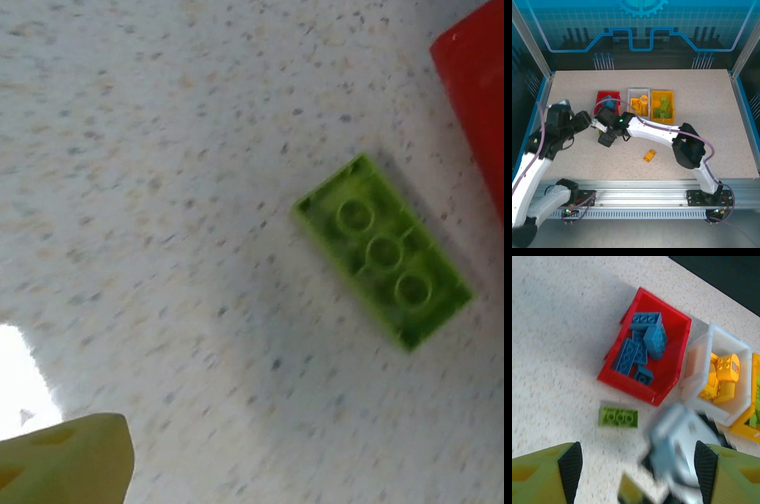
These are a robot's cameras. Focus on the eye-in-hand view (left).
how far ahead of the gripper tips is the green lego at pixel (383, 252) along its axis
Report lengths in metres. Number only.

0.085

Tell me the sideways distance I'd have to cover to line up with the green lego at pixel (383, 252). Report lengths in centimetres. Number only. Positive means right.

1.9

